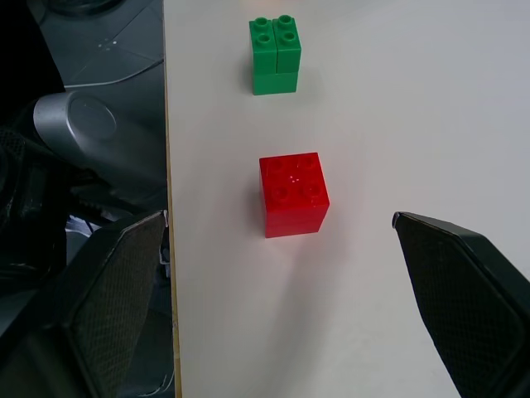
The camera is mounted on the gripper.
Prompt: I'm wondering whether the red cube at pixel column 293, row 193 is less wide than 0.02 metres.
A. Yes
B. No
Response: B

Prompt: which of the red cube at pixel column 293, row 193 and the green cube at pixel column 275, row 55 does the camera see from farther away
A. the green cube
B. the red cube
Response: A

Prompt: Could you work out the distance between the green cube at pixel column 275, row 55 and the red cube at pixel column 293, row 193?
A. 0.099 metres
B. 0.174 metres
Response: A

